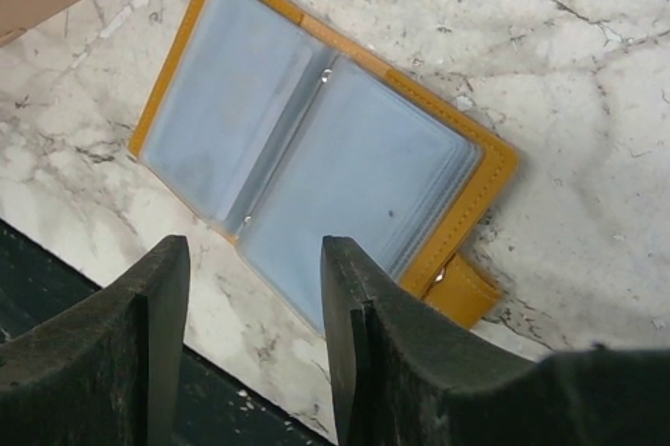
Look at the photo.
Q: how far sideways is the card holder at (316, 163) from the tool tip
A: Right 2.0 centimetres.
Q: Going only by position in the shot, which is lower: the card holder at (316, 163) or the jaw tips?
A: The jaw tips.
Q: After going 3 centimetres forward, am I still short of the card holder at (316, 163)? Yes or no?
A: Yes.
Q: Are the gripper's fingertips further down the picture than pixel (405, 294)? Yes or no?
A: No.
